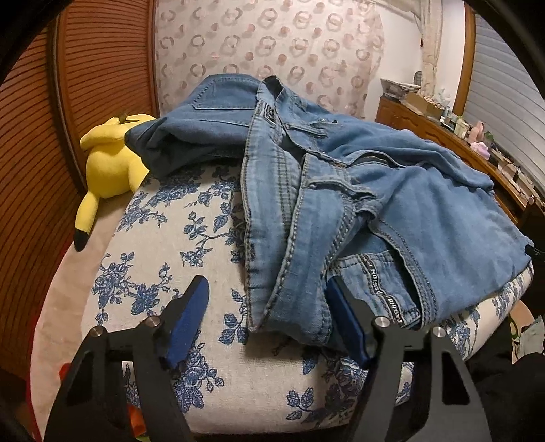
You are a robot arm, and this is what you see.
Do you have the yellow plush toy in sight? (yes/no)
yes
